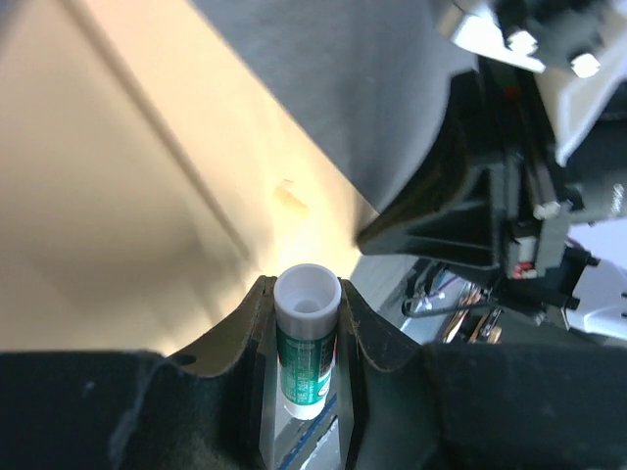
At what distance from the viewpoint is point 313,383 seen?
137 millimetres

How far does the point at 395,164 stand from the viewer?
0.246 metres

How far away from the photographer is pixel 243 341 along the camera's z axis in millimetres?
84

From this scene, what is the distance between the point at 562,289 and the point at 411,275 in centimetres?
14.3

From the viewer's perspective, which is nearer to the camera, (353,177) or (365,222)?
(353,177)

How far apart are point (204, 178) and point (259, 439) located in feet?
0.255

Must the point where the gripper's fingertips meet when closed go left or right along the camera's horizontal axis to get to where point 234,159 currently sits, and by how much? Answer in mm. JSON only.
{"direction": "left", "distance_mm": 24}

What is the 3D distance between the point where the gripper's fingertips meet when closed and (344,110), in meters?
0.080

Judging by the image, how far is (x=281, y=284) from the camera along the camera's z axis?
0.375 feet

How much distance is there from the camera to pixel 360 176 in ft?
0.700

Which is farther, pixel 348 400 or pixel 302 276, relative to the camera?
pixel 302 276

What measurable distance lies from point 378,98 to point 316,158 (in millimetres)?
51

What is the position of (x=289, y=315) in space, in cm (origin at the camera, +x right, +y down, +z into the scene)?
(-0.7, 2.2, 10.9)

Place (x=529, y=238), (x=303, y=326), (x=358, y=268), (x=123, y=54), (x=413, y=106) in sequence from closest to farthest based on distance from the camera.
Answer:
(x=123, y=54) → (x=303, y=326) → (x=529, y=238) → (x=413, y=106) → (x=358, y=268)

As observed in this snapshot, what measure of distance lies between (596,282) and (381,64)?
0.320 meters

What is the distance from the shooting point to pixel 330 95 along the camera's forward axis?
0.160m

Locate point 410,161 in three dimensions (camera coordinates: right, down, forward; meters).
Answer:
(0.067, -0.052, 0.265)

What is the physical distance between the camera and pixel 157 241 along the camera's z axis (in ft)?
0.389

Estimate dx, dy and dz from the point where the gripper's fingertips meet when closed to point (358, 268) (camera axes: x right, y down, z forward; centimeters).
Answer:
(3.4, 0.4, 12.2)

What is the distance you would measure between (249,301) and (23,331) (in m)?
0.058

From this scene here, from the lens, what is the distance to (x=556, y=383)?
0.032 m

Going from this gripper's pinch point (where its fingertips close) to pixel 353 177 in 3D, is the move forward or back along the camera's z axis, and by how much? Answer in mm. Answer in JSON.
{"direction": "forward", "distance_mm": 58}

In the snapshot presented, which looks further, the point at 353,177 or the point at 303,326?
the point at 353,177

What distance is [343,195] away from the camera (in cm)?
20.5

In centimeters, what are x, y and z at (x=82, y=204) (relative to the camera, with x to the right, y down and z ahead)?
(-5.8, -0.8, 9.5)

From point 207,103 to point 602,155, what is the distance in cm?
14.5

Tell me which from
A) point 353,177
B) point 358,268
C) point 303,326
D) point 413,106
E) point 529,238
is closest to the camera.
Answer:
point 303,326
